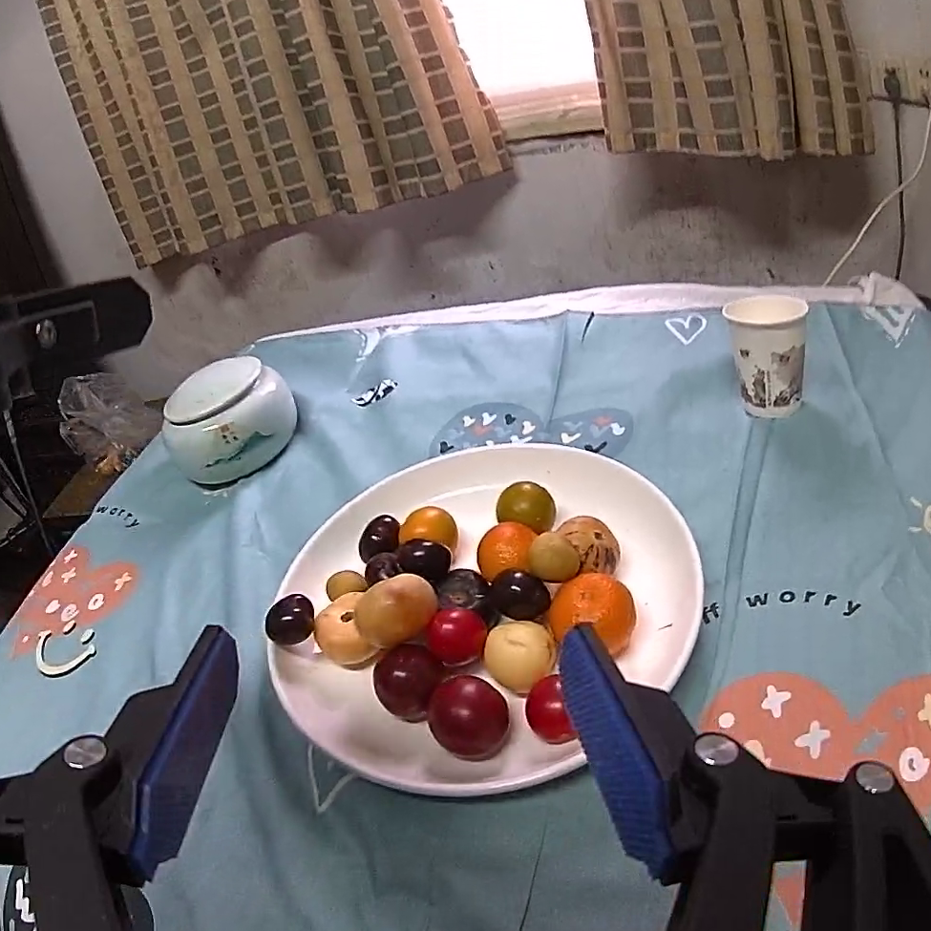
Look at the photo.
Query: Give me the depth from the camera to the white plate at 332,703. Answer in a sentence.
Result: In camera coordinates, the white plate at 332,703 has a depth of 31.4 cm.
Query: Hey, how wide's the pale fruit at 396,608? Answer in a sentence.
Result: The true width of the pale fruit at 396,608 is 4.5 cm.
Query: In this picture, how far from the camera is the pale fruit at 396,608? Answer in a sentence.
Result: Seen from the camera, the pale fruit at 396,608 lies at a depth of 28.8 cm.
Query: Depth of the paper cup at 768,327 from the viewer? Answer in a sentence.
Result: In camera coordinates, the paper cup at 768,327 has a depth of 34.8 cm.
